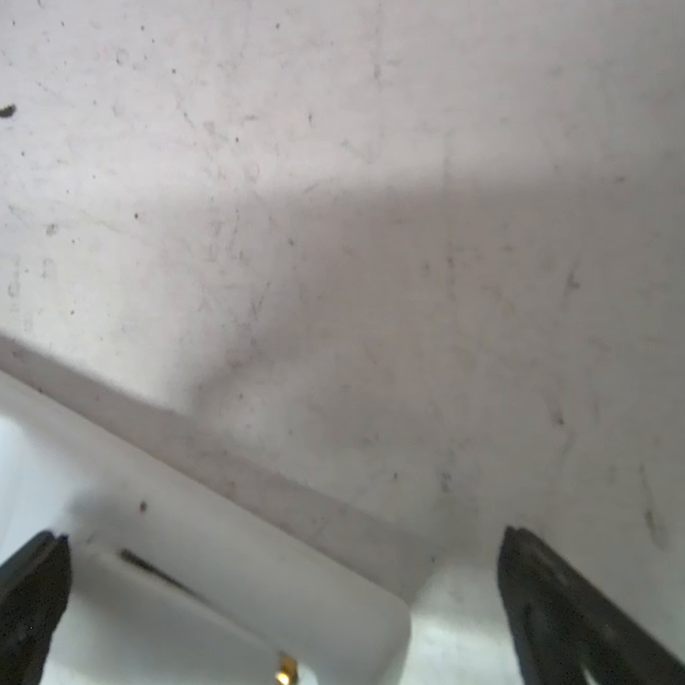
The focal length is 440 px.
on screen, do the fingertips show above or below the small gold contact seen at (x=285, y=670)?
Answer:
Above
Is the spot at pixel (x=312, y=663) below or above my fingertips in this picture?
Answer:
Below
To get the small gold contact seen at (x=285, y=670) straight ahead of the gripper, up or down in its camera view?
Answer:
Down
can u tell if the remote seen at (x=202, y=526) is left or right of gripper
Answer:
Left
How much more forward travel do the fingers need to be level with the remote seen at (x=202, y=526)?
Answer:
0.9 cm
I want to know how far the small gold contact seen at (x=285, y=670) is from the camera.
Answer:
9.3 cm
